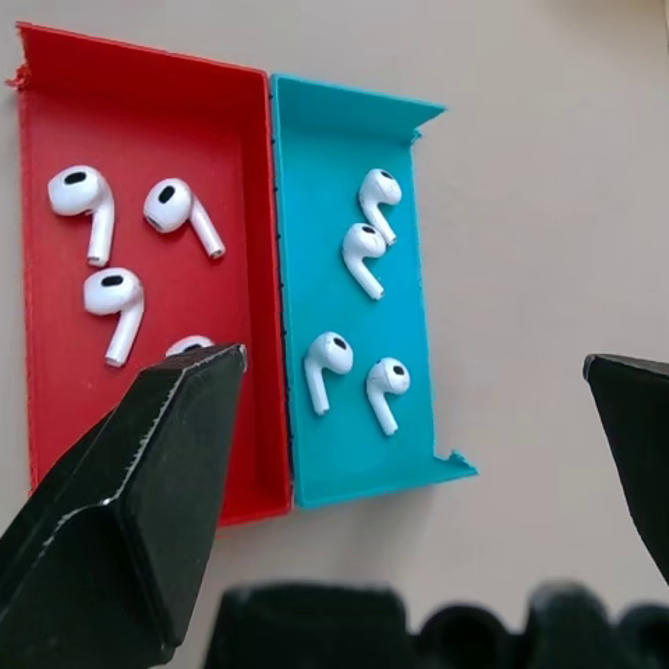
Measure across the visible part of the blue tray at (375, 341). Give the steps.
Real size ≈ 15.0 cm
Endpoints: (359, 89), (386, 493)
Size in the image = √((386 − 359)² + (493 − 89)²) = 405 px
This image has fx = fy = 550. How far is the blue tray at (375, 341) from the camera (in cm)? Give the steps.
Distance from the camera = focal length × real size ÷ size in the image = 550 × 15.0 ÷ 405 = 20.4 cm
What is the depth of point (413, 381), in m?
0.233
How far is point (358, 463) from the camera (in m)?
0.219
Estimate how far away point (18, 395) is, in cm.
17.0
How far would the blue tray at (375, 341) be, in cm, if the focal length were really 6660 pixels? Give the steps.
Distance from the camera = focal length × real size ÷ size in the image = 6660 × 15.0 ÷ 405 = 246.7 cm
